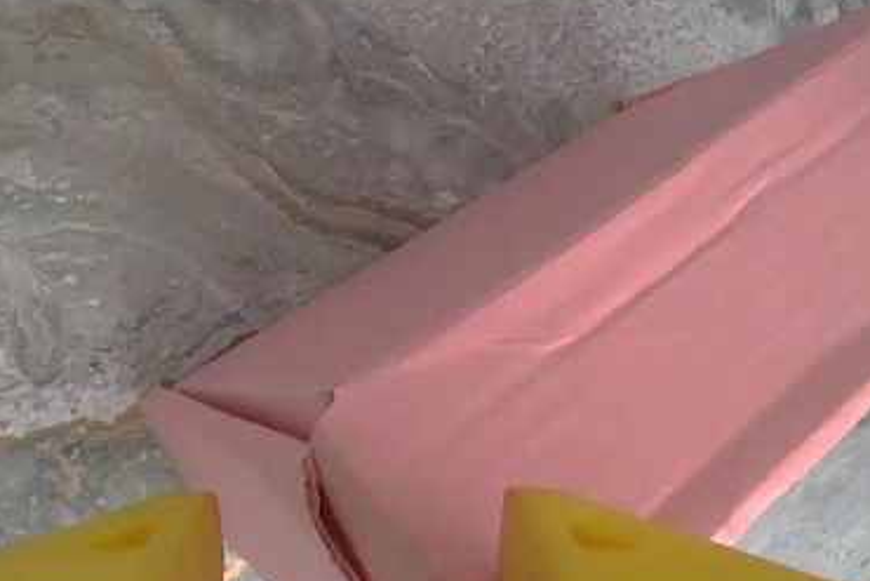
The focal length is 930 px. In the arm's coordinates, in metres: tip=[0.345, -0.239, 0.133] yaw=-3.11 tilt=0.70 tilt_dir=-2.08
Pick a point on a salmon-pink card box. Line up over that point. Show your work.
Salmon-pink card box: at (687, 314)
Spot straight below the gripper: (297, 511)
Gap right in the image ≈ 0.048 m
Gap up in the image ≈ 0.024 m
Image right, in the arm's axes = (cos(yaw), sin(yaw)) = (cos(-3.11), sin(-3.11)) = (-1.000, -0.032)
Image up, in the arm's axes = (-sin(yaw), cos(yaw)) = (0.032, -1.000)
Move = gap right × image right + gap up × image up = 0.048 × (-1.000, -0.032) + 0.024 × (0.032, -1.000) = (-0.047, -0.026) m
Target = tip + move = (0.345, -0.239) + (-0.047, -0.026) = (0.298, -0.265) m
Distance to move = √((-0.047)² + (-0.026)²) = 0.054 m
Already lined up (within 0.02 m)? 0.054 ≥ 0.02, so no
